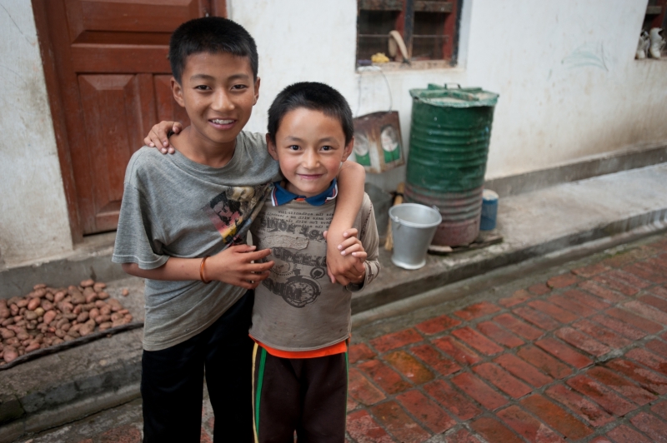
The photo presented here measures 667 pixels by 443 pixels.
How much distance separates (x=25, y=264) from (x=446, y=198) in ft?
10.0

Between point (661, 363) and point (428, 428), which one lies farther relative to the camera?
point (661, 363)

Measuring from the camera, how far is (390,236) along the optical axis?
411cm

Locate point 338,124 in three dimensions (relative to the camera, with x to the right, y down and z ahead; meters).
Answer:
(0.01, -0.30, 1.52)

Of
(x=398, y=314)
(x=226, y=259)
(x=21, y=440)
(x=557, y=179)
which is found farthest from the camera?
(x=557, y=179)

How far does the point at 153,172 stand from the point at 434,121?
2.83 metres

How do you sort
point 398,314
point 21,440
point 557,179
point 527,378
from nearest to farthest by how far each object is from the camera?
point 21,440
point 527,378
point 398,314
point 557,179

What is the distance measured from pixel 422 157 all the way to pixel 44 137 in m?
2.69

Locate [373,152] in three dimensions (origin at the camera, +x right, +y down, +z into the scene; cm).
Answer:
(34, -57, 408)

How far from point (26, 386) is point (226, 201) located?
175 centimetres

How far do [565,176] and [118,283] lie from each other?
5027 millimetres

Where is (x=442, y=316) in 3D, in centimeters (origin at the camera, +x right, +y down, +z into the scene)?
(78, 68, 349)

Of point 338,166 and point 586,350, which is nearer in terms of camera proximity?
point 338,166

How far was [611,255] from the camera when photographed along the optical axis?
14.9ft

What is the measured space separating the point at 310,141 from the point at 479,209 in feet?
9.97

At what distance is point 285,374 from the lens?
1.72 metres

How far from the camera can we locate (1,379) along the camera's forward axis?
2.51 m

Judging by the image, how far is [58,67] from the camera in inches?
118

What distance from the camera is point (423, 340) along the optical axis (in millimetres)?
3209

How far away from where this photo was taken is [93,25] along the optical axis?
3.00m

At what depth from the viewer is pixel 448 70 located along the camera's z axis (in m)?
4.56

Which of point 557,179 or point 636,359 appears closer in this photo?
point 636,359

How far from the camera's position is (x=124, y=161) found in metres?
3.37
